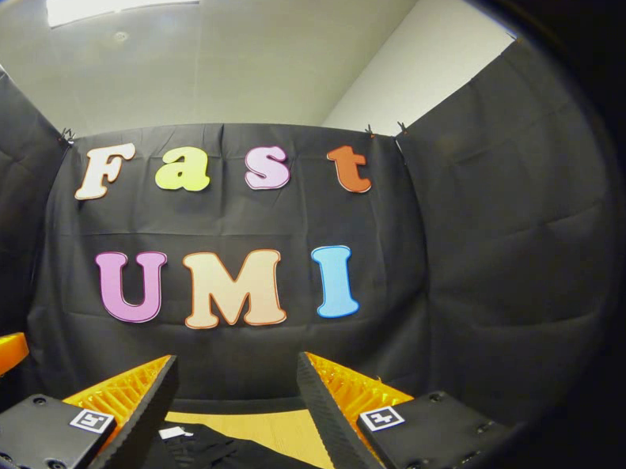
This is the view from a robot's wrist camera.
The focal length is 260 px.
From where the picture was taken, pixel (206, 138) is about 41.7 in away.
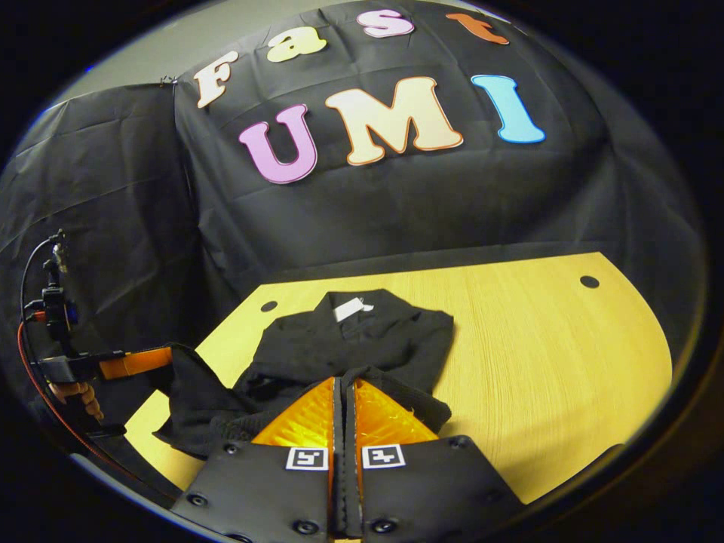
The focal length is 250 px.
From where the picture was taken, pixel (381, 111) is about 24.1 in away.
